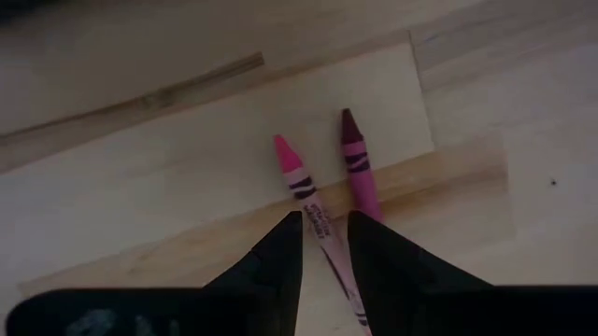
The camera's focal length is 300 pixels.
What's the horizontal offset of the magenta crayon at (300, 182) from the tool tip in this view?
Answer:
left 0.4 inches
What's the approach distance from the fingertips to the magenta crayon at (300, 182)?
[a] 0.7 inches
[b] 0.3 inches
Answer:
b
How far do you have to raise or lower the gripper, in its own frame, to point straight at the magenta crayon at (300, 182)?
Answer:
up 0.5 inches
